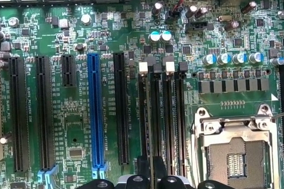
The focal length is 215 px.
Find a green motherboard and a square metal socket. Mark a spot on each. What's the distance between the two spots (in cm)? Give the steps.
Green motherboard: at (67, 134), depth ≈ 17.7 cm
Square metal socket: at (237, 158), depth ≈ 18.2 cm
Difference across the image ≈ 14.5 cm
Depth difference = 18.2 − 17.7 = 0.5 cm
Distance = √(difference across the image² + depth difference²) = √(14.5² + 0.5²) = 14.5 cm
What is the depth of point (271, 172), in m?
0.183
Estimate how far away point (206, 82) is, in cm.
17.8
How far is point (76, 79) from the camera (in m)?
0.177
